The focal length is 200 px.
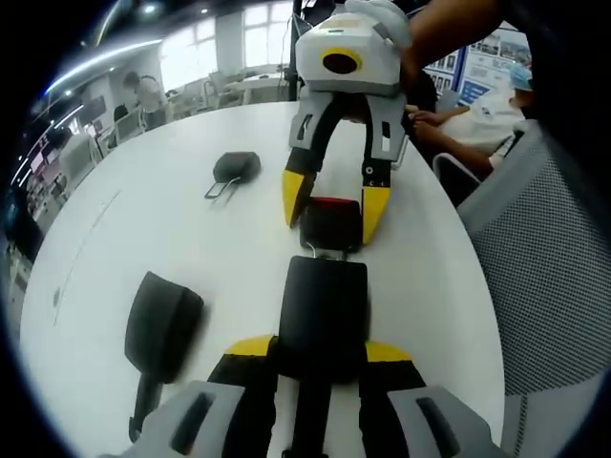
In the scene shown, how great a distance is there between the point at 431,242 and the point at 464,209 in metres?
0.094

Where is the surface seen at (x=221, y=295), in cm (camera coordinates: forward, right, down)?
(14.1, -7.1, 3.9)

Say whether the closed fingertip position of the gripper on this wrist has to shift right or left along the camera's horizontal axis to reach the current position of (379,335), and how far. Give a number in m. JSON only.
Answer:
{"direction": "right", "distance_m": 0.042}

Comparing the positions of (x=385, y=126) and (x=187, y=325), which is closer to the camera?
(x=187, y=325)

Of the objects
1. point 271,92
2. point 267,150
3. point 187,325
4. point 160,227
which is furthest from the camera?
point 271,92

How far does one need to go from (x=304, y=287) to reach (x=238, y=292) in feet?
0.209

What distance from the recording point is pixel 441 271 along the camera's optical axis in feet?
0.517

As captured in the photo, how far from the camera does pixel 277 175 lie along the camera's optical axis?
0.780ft

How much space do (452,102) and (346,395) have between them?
6.772ft

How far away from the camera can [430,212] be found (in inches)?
8.11

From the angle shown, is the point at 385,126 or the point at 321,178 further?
the point at 321,178

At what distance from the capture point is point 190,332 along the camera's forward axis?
0.384 feet

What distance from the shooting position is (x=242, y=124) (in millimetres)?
376

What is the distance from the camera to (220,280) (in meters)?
0.149

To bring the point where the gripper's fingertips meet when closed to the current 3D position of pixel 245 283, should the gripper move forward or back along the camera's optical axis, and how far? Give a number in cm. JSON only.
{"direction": "forward", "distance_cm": 3.2}

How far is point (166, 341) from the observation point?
94mm

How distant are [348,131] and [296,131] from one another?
232 millimetres

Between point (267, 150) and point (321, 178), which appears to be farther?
point (267, 150)

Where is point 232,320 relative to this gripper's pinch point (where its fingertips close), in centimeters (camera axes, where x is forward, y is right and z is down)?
(1.4, -6.2, -0.5)

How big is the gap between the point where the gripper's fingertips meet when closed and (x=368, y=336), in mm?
35

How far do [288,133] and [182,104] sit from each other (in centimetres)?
396.8

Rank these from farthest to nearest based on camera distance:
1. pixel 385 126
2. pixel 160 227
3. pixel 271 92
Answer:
pixel 271 92 → pixel 160 227 → pixel 385 126

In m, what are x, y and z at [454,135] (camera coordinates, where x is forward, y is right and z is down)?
(0.597, 0.584, -0.453)

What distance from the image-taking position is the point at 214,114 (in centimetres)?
47.1

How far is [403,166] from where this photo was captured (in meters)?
0.267

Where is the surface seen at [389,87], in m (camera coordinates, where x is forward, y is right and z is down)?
(0.112, 0.058, -0.121)

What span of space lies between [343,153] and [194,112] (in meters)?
3.829
